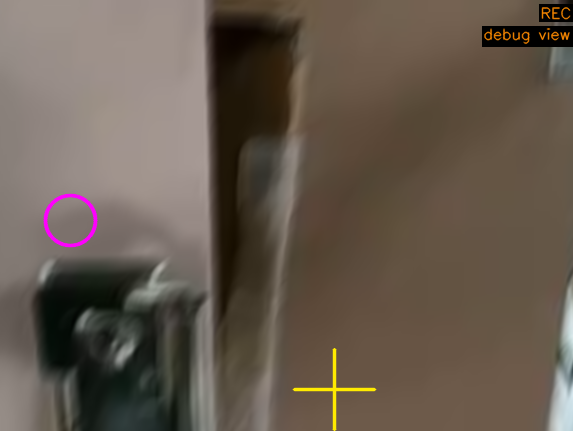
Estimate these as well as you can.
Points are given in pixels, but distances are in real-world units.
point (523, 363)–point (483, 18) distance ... 24.5 cm.
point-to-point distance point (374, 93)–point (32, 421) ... 35.8 cm.
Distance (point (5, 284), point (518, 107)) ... 42.5 cm.
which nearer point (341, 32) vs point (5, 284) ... Point (5, 284).
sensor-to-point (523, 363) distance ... 60.2 cm.
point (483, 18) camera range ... 48.5 cm.
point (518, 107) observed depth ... 51.7 cm.
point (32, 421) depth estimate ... 14.6 cm.
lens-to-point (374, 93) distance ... 47.7 cm.
